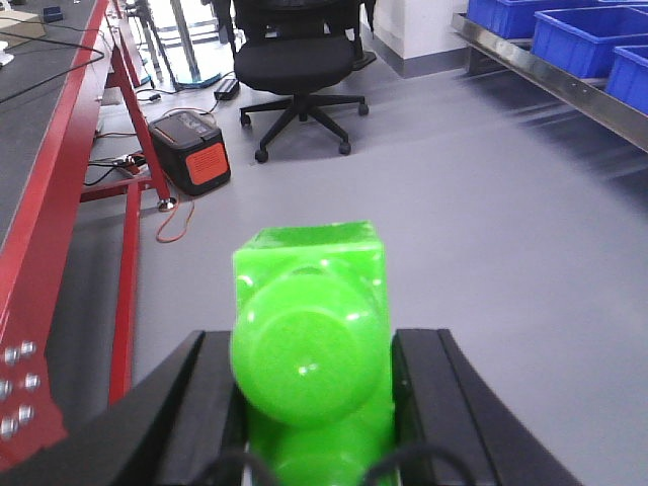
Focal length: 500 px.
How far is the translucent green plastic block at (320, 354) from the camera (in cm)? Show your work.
Physical span ≈ 2.8 cm
Edges: (232, 358), (389, 352)
Apparent span = √((389 - 232)² + (358 - 352)²) = 157 px
Depth = focal length · physical span / apparent span = 500 · 2.8 / 157 = 8.9 cm
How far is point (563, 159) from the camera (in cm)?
203.9
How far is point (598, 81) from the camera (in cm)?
177.2
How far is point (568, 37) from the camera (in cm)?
182.7
